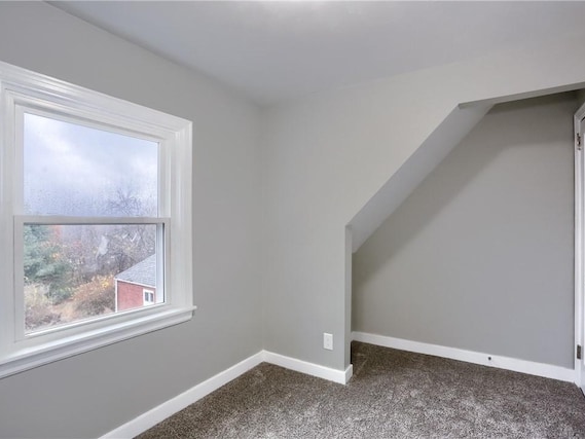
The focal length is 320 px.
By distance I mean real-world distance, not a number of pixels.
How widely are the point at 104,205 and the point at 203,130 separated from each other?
2.73 ft

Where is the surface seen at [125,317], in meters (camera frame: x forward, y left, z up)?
(1.89, 0.96, -0.56)

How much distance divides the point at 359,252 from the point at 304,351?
3.78ft

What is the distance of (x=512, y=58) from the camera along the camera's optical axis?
187 cm

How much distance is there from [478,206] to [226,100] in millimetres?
2244

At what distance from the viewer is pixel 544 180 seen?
8.19 ft

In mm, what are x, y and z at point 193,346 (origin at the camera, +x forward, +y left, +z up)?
(2226, 674, -872)

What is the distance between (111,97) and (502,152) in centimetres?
283

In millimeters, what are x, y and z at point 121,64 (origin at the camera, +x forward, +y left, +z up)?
(1802, 942, 858)

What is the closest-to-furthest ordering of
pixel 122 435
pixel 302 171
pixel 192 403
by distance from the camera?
pixel 122 435, pixel 192 403, pixel 302 171

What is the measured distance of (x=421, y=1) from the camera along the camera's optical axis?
4.75 ft

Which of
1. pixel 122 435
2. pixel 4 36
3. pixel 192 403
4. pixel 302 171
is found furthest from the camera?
pixel 302 171

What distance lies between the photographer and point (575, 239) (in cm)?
239

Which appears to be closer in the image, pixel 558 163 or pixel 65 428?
pixel 65 428

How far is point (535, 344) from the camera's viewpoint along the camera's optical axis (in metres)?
2.56

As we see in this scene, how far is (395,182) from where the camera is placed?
7.95 ft

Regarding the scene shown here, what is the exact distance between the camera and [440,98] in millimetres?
2090

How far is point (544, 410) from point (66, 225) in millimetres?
3042

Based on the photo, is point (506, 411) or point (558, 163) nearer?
point (506, 411)

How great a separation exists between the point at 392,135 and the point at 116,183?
5.84ft

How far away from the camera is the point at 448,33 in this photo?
5.60 ft

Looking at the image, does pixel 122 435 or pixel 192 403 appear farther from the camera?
pixel 192 403

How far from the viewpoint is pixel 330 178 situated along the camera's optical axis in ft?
8.21
